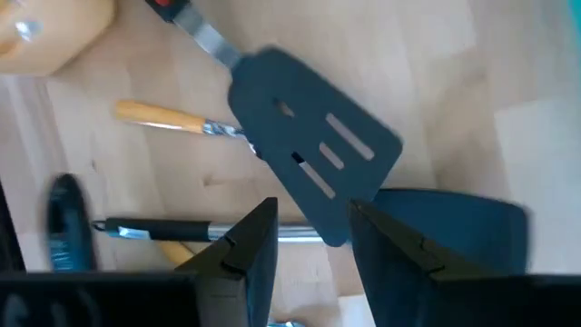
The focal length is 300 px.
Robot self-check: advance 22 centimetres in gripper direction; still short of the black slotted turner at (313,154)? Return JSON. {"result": false}
